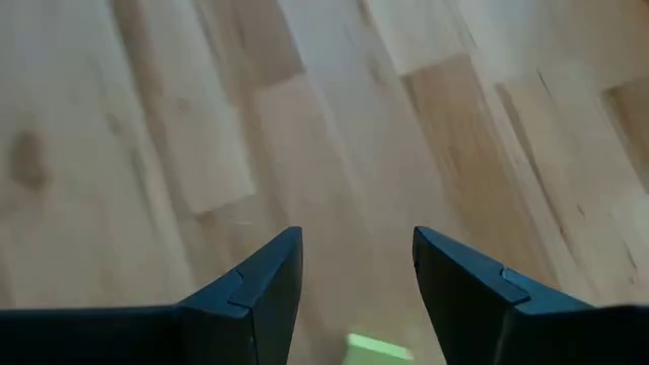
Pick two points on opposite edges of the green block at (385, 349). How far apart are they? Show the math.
Real span ~ 2.8 cm
Edges: (347, 349), (408, 349)
Apparent span = 408 - 347 = 61 px
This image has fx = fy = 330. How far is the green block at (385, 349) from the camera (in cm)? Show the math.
Depth = focal length * real span / apparent span = 330 * 2.8 / 61 = 15.1 cm
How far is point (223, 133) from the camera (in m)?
0.170
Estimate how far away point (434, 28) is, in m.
0.174
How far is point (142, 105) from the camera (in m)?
0.173
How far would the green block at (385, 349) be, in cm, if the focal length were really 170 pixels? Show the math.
Depth = focal length * real span / apparent span = 170 * 2.8 / 61 = 7.8 cm
